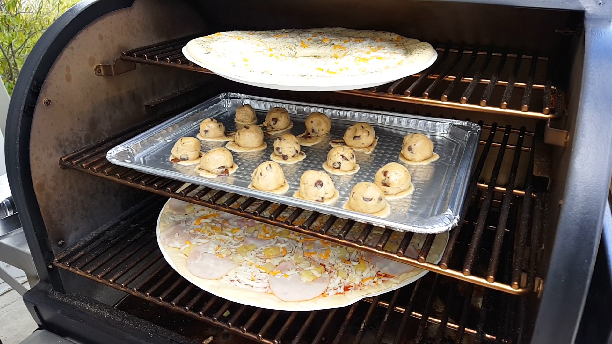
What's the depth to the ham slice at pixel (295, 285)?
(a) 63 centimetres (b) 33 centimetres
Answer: a
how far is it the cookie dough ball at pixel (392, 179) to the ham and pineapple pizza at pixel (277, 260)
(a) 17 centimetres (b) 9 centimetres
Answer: a
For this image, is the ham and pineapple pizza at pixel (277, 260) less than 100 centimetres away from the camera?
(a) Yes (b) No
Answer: a
